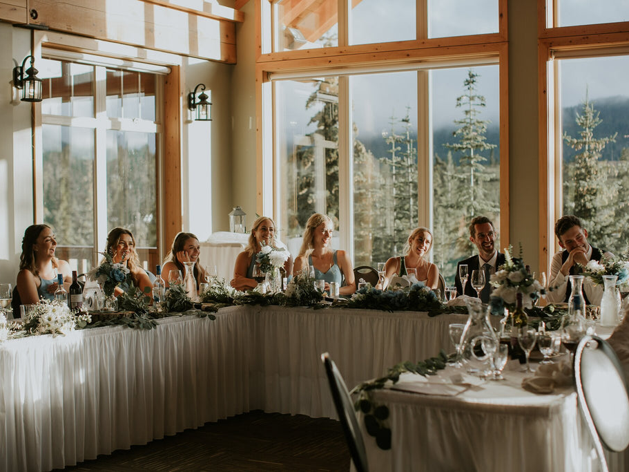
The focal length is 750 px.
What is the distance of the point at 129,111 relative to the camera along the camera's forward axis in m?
8.23

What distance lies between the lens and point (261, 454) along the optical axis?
4717 mm

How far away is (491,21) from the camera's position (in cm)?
786

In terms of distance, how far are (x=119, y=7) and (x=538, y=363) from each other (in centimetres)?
604

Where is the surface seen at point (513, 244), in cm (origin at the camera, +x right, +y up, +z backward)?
(206, -9, -778)

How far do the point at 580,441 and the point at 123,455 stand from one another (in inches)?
116

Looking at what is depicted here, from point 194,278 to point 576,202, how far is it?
13.1ft

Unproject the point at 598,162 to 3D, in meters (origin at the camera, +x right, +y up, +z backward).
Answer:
(2.88, 0.74, -7.64)

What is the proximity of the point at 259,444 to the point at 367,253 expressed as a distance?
3.97 metres

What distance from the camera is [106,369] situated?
4.55 metres

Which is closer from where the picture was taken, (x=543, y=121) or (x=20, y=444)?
(x=20, y=444)

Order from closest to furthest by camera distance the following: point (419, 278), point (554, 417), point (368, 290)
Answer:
1. point (554, 417)
2. point (368, 290)
3. point (419, 278)

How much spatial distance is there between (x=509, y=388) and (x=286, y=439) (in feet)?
8.09

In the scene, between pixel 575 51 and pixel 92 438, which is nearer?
pixel 92 438

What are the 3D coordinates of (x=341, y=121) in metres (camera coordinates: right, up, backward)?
(0.31, 1.31, -8.65)

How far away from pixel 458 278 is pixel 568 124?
2520 millimetres

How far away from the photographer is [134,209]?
8310 millimetres

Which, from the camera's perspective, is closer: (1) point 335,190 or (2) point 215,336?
(2) point 215,336

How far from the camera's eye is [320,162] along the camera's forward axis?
8.85m

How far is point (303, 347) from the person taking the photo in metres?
5.50

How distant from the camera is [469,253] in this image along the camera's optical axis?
26.9 feet

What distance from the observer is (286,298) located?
5.54 metres

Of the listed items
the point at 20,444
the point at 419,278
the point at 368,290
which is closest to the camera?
the point at 20,444
